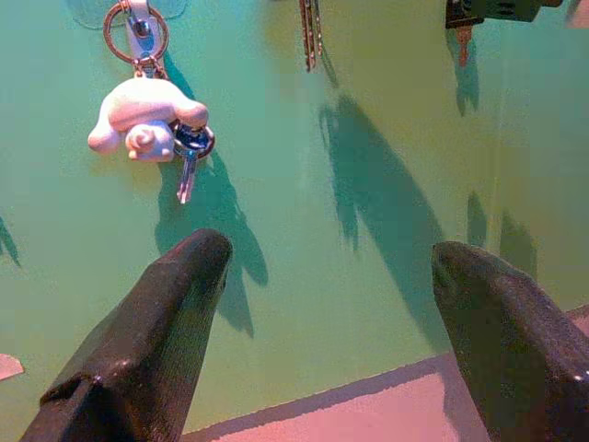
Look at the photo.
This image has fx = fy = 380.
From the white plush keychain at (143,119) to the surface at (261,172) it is 8 cm.
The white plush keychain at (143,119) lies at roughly 14 cm from the camera.
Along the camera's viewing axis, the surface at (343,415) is 32 cm out.
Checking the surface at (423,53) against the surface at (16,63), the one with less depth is the surface at (16,63).
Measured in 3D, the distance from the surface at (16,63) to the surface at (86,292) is 12 cm.
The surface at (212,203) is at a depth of 21 cm.
